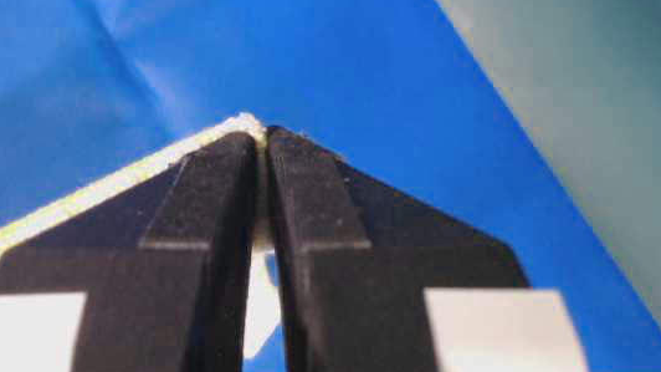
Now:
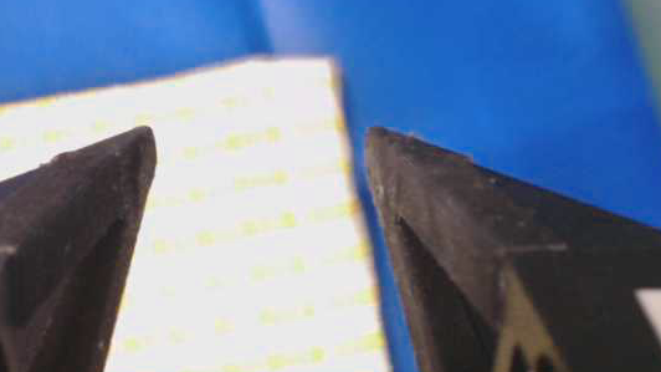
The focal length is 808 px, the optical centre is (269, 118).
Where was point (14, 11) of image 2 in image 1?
out of view
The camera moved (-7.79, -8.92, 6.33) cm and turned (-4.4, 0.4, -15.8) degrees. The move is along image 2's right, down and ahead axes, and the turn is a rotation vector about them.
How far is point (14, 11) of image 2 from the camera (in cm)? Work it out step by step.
In image 1: out of view, so can't triangulate
Estimated depth ≈ 27.4 cm
